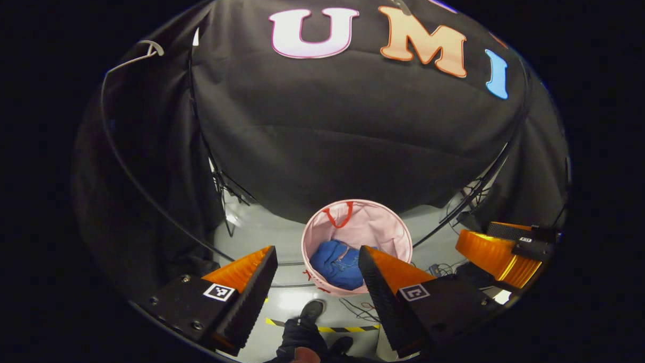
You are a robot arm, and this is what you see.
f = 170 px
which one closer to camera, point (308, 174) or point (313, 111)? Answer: Looks like point (313, 111).
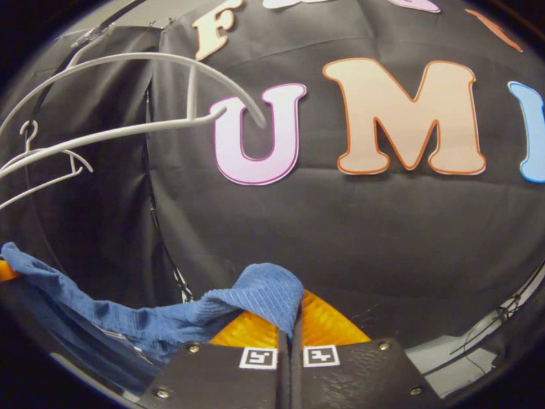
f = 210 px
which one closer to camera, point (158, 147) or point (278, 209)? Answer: Looks like point (278, 209).
